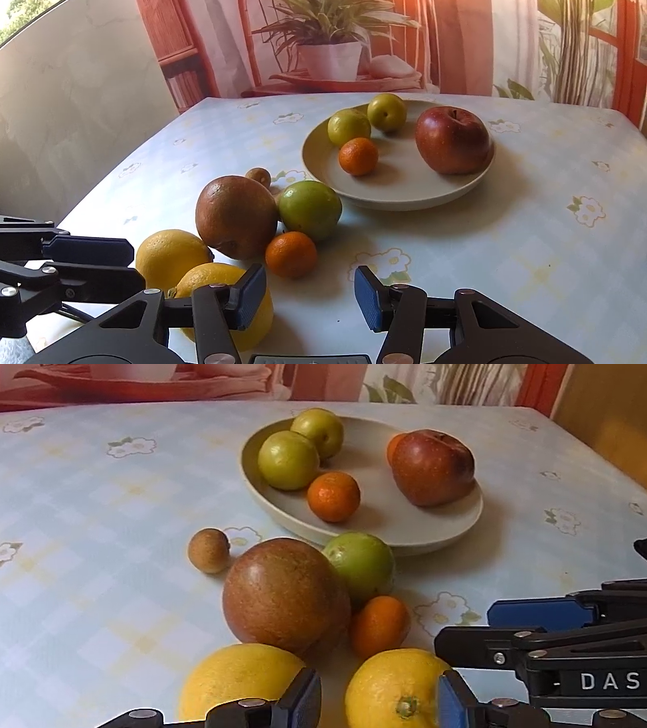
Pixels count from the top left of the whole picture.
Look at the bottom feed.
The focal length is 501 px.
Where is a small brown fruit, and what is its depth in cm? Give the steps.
Pixel: (209, 551)
Edge pixels: (195, 567), (226, 535)
Span in pixels = √((226 − 195)² + (567 − 535)²) = 45 px
Actual span ≈ 2.6 cm
Distance = focal length × actual span / span in pixels = 501 × 2.6 / 45 = 28.9 cm
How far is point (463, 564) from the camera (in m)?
0.366
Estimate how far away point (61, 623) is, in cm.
23.8
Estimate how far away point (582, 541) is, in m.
0.434
